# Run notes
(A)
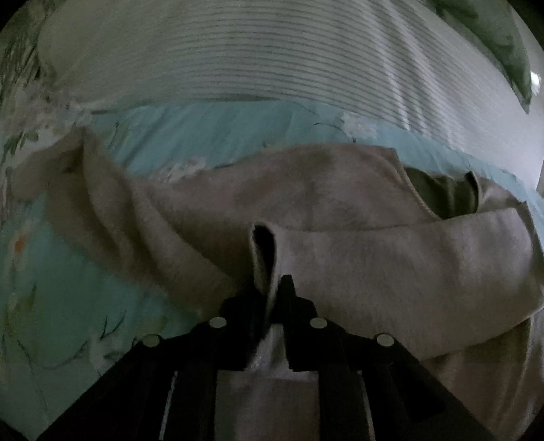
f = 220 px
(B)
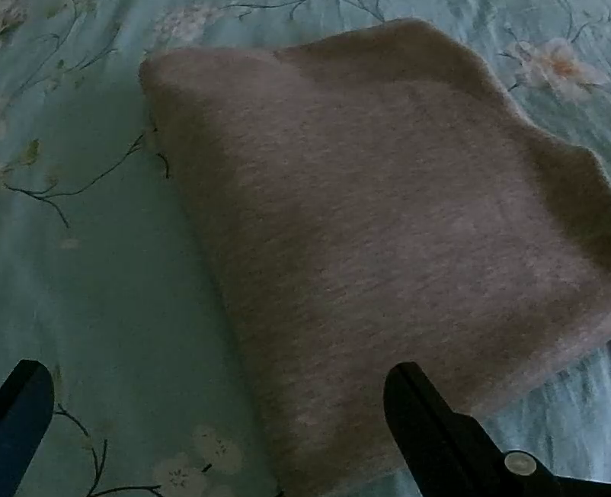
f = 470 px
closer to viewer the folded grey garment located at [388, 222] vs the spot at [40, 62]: folded grey garment located at [388, 222]
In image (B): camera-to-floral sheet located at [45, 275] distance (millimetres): 273
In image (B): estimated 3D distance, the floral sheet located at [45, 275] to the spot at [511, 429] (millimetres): 292
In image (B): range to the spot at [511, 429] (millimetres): 211
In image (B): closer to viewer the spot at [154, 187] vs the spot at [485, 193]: spot at [485, 193]
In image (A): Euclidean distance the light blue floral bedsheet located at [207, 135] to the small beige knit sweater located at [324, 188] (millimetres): 156
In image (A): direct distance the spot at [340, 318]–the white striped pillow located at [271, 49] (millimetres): 303
